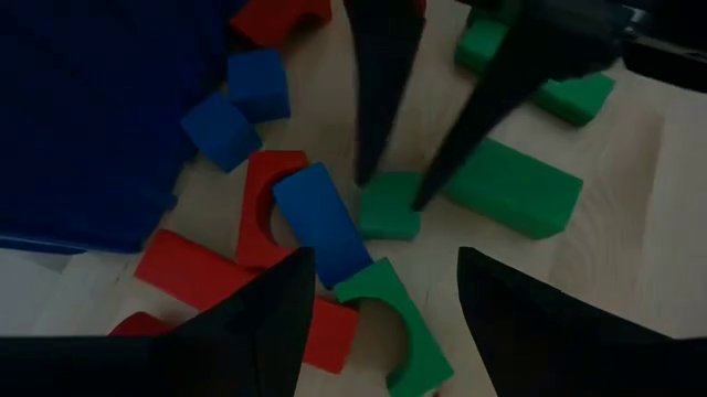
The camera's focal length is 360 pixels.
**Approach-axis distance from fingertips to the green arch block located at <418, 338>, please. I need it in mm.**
~33 mm

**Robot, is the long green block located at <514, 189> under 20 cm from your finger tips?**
yes

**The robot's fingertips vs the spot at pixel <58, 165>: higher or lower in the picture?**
lower

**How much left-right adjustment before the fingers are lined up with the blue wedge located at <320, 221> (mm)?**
29 mm to the left

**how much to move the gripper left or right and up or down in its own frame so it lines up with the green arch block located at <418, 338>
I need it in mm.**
17 mm to the right and 56 mm down

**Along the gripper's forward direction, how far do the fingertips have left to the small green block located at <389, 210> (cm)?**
~7 cm

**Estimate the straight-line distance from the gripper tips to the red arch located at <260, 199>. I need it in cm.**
~10 cm

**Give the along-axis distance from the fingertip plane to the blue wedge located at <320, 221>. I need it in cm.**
~8 cm

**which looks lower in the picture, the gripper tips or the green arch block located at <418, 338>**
the green arch block located at <418, 338>

